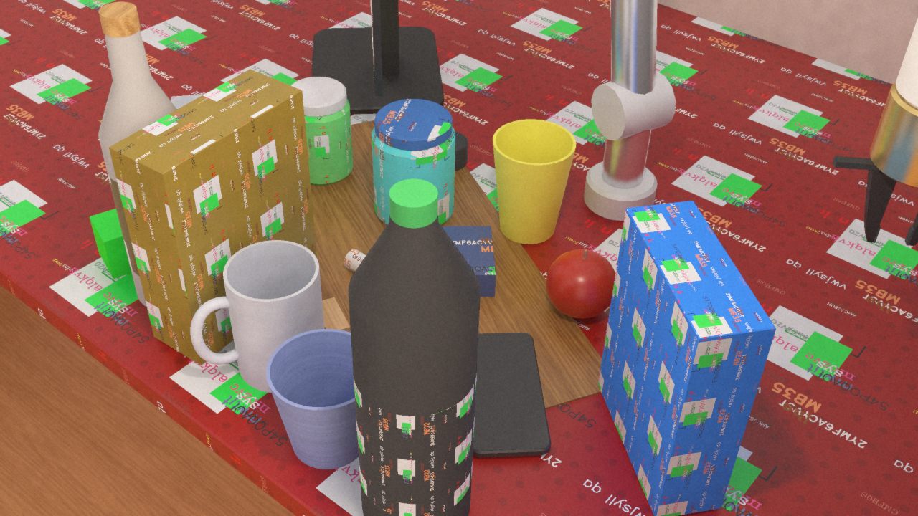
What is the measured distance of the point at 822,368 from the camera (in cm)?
94.7

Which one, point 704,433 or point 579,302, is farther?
point 579,302

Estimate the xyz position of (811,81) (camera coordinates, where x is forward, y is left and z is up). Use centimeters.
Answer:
(136.5, -47.7, 23.9)

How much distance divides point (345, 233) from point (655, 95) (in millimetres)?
356

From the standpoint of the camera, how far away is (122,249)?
1009 mm

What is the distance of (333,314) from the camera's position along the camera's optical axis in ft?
3.09

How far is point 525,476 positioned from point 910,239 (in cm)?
36.4

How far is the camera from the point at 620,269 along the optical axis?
82.2 centimetres

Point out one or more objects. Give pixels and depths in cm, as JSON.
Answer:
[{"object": "cup", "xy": [317, 383], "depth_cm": 86.9}, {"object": "bottle", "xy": [414, 362], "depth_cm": 65.4}]

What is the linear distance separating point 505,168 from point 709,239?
30.0cm

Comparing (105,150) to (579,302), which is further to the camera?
(579,302)

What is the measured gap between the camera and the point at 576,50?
141.8cm

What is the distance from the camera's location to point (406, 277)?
2.068 feet

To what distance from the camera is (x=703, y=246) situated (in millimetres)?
756

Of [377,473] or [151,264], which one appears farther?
[151,264]

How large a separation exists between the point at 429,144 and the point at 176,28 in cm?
60.4

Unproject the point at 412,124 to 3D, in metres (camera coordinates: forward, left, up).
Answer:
(1.033, 0.048, 0.137)

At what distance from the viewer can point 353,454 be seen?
0.84 metres
